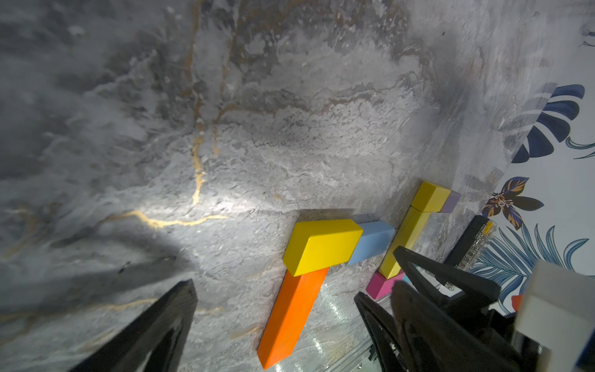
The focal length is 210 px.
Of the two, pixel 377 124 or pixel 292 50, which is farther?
pixel 377 124

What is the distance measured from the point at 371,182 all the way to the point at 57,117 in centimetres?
17.3

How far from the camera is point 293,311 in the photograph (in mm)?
156

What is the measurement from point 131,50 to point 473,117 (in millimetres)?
328

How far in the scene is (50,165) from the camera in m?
0.062

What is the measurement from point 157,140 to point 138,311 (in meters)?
0.078

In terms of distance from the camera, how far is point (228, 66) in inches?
3.07

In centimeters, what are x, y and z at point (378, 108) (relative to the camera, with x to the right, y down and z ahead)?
(5.7, -4.3, 13.9)

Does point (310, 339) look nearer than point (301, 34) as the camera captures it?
No

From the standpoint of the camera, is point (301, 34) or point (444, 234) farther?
point (444, 234)

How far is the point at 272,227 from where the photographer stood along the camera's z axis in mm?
125

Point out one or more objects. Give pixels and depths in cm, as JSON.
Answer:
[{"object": "pale purple block", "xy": [452, 203], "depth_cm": 29.2}, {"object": "magenta block", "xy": [383, 284], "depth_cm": 25.6}, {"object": "light blue block", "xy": [373, 240], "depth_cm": 18.1}, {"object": "grey marbled tabletop", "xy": [226, 128], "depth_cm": 8.6}, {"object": "long yellow block", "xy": [405, 241], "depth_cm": 24.5}, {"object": "orange block", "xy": [292, 317], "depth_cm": 15.8}]

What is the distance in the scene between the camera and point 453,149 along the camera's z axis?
253mm

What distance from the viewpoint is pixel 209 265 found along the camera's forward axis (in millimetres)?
110

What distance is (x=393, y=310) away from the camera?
0.096 metres

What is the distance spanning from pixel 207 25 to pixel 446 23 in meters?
0.165

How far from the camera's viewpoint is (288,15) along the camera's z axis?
83 mm

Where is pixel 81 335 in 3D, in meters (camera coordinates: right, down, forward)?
(-0.088, 0.062, 0.087)
